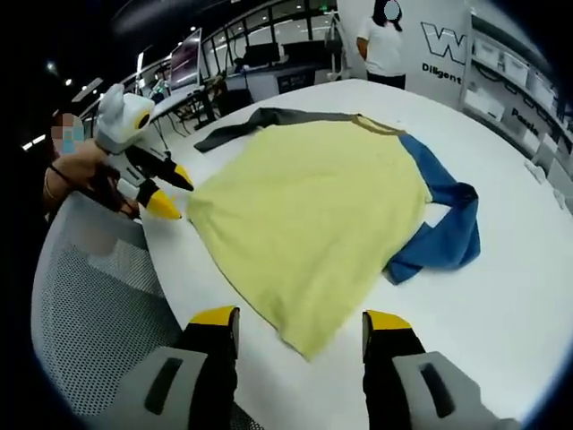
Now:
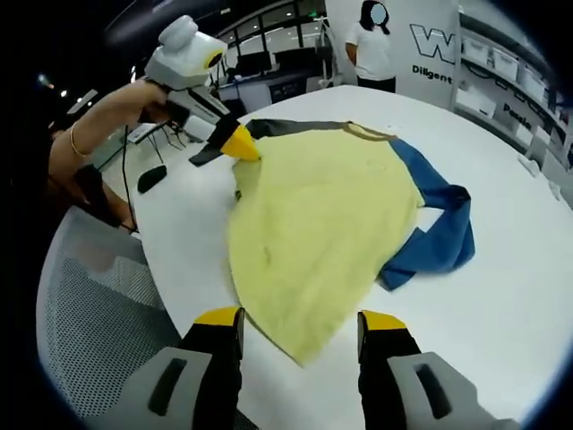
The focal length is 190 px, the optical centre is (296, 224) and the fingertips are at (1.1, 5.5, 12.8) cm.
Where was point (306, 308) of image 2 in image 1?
[310, 301]
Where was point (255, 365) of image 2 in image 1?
[255, 359]
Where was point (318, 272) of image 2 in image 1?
[323, 265]
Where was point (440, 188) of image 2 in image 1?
[448, 185]
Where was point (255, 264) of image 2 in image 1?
[258, 255]
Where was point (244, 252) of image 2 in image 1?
[248, 241]
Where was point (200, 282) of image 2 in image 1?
[201, 271]
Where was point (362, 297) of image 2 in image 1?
[367, 291]
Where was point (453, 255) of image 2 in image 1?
[459, 253]
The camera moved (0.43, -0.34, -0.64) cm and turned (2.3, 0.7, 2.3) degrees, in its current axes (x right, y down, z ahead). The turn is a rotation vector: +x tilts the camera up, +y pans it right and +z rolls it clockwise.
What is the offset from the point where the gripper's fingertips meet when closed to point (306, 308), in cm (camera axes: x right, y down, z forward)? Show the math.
Match in image 1: (310, 301)
Lens distortion: small
With the camera's turn undone = (310, 301) rotated by (-2.3, -0.7, -2.3) degrees = (311, 309)
Shift in x = 311 − 306 = 5 px, too small to triangulate
Depth by eye ≈ 16.4 cm
Right of the camera ≈ 0.9 cm
Down from the camera ≈ 7.8 cm
Offset = (right, down, depth) − fingertips = (0.9, 7.8, 16.4) − (1.1, 5.5, 12.8) = (-0.2, 2.3, 3.6) cm
Is that point where the fingertips would close? no
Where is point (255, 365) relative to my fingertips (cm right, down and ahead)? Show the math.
Match in image 1: (255, 359)
Lens distortion: too large to triangulate
Depth by eye ≈ 13.5 cm
Right of the camera ≈ -3.8 cm
Down from the camera ≈ 12.8 cm
Offset = (right, down, depth) − fingertips = (-3.8, 12.8, 13.5) − (1.1, 5.5, 12.8) = (-4.9, 7.3, 0.7) cm
Is that point where the fingertips would close? no
